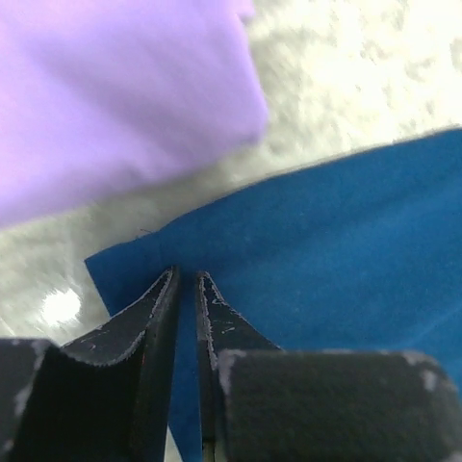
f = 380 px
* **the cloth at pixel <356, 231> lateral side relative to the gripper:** Right.
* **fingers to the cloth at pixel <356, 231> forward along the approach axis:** 0.026 meters.
